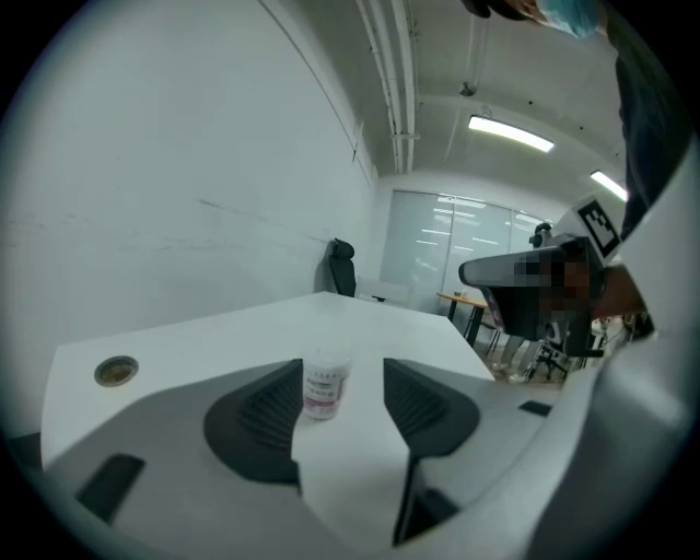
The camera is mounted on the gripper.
| the spot at (384,223) distance from viewpoint (feet) | 9.0 |
| the spot at (371,136) depth from viewpoint (feet) | 6.4 |
| further back: the spot at (483,347) or the spot at (408,183) | spot at (408,183) |
| the spot at (458,210) range from camera (feet) | 7.8 |
| measured depth of the spot at (479,304) (feet) | 4.9 |
| depth at the spot at (459,252) (feet) | 8.0 |
